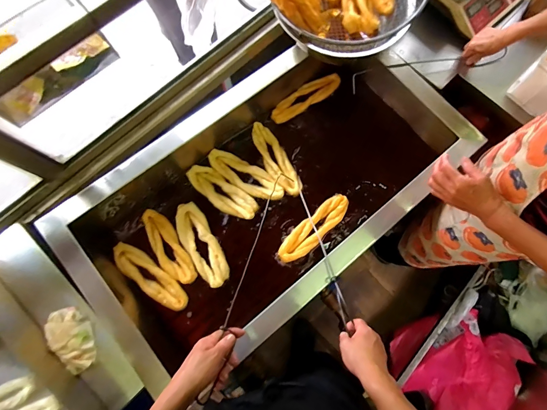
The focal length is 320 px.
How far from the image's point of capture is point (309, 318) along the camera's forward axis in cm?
127.3

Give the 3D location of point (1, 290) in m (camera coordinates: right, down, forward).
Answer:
(-0.666, 0.211, 0.868)

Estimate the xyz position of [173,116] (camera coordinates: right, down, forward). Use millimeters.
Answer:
(-313, -283, 1061)

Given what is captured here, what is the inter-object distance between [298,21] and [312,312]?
1.016 m

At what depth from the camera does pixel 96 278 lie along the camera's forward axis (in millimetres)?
821

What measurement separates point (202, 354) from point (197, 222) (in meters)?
0.453

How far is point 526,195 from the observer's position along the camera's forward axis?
1.796 ft

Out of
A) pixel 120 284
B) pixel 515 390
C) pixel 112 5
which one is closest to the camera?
pixel 112 5

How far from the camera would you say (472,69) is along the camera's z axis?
89.8 cm

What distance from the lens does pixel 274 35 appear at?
1096 mm

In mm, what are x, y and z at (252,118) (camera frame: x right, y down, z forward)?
(-61, -275, 1033)

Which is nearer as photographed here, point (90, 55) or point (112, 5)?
point (112, 5)

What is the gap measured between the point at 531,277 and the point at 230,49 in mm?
1397

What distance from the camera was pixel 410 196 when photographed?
78.5 cm

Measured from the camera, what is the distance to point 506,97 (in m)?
0.867

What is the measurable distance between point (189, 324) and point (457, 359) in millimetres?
954

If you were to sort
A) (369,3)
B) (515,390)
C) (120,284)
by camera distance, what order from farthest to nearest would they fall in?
1. (515,390)
2. (120,284)
3. (369,3)

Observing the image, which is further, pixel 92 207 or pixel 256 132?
pixel 256 132

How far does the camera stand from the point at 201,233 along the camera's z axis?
0.928 meters

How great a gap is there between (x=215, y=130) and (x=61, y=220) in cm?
46.1

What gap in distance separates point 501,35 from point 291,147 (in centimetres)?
62.9

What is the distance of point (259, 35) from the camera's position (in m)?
1.081
